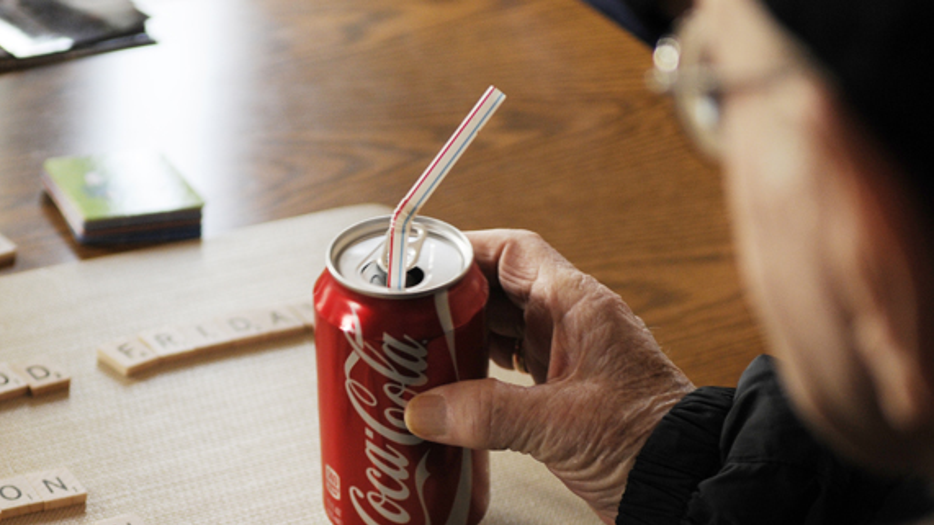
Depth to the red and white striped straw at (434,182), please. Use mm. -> 674 mm
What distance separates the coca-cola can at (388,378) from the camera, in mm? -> 669 mm
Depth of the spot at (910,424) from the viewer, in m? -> 0.473 m
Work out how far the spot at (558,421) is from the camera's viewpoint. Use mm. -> 709 mm
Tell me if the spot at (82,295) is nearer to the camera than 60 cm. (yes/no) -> no
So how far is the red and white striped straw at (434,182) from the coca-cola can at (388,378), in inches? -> 3.0 in
